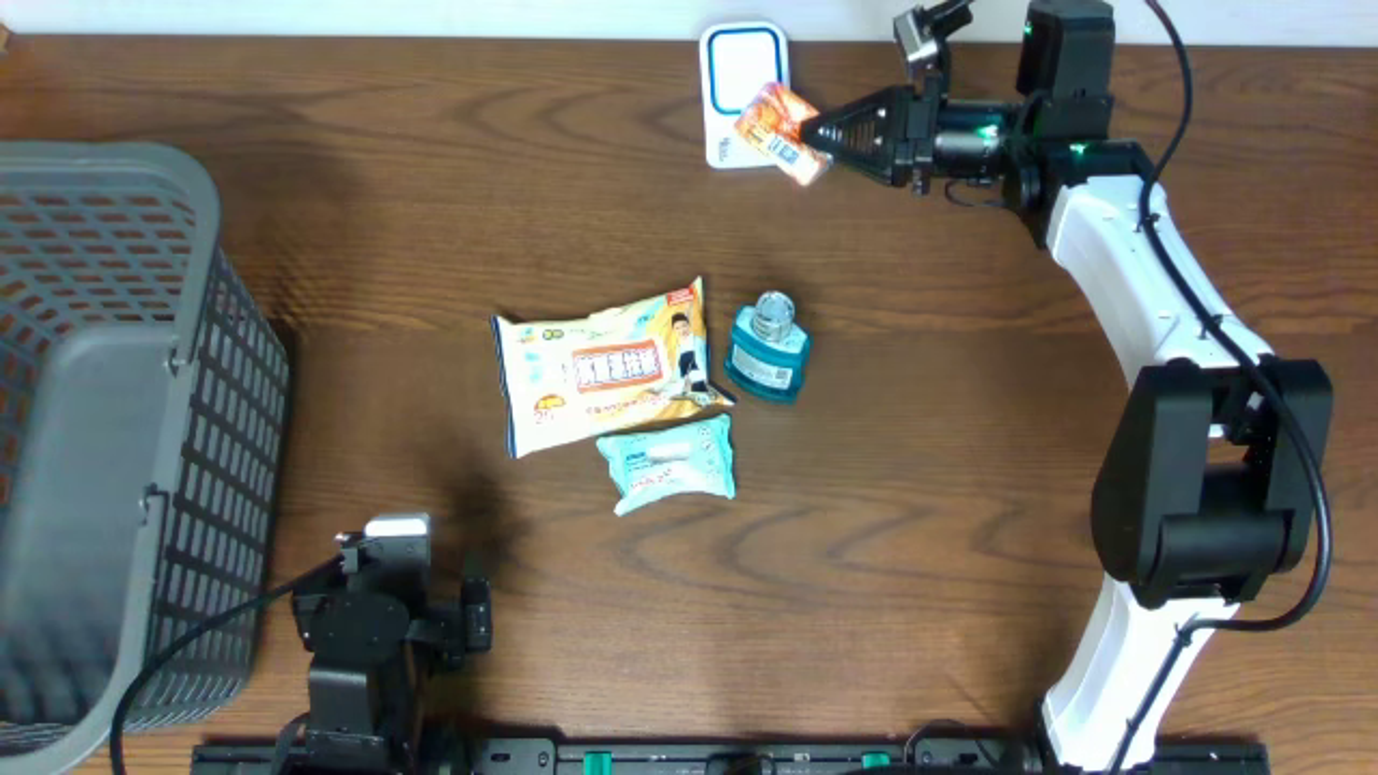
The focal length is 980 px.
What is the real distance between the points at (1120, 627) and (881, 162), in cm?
36.6
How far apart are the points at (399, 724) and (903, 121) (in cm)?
54.9
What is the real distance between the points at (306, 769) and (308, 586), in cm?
14.2
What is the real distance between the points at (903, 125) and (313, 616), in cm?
56.8
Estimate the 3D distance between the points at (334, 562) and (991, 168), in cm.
57.5
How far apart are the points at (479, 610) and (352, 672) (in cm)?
17.6
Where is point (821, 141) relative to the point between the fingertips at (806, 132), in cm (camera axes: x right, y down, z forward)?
1.1, 0.9, -0.9
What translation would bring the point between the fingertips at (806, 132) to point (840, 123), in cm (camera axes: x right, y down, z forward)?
2.5, -0.4, -1.1
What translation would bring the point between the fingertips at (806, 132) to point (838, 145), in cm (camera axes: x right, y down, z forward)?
2.3, 1.4, -1.4
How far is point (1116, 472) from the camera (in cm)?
53.8
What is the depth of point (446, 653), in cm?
73.0
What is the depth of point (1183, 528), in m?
0.512
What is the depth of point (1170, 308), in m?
0.541
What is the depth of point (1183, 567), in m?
0.518
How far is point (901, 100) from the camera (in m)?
0.734
